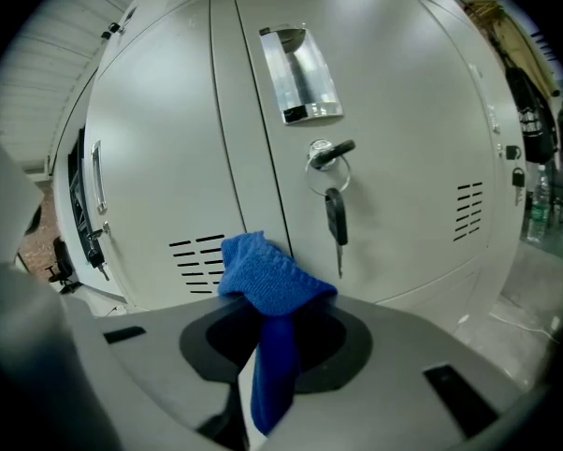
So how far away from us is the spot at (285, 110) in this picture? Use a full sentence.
The distance from the camera to the spot at (285, 110) is 3.2 in.
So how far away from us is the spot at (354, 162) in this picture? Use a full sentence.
The distance from the camera to the spot at (354, 162) is 3.4 in.
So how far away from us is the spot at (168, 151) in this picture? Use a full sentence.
The distance from the camera to the spot at (168, 151) is 3.7 in.
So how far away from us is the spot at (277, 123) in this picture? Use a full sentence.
The distance from the camera to the spot at (277, 123) is 3.3 in.
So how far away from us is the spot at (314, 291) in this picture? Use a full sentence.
The distance from the camera to the spot at (314, 291) is 3.1 in.
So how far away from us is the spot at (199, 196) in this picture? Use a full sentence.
The distance from the camera to the spot at (199, 196) is 4.0 in.
